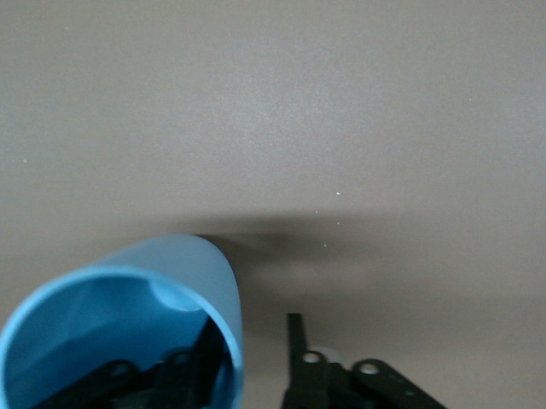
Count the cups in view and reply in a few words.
Just one cup.
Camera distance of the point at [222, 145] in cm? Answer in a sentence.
Relative to the camera, the point at [222, 145] sits at a depth of 19.0 cm.
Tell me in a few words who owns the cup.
Can't tell from the photo.
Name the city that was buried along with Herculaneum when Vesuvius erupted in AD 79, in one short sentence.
Pompeii was buried by that eruption.
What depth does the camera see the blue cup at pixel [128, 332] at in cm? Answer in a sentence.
From the viewpoint of this photo, the blue cup at pixel [128, 332] is 17.7 cm away.
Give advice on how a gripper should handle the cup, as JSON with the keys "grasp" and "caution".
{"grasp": "pinch the wall near the rim, with one finger inside and one outside", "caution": "use gentle force so the wall isn't bent or cracked"}
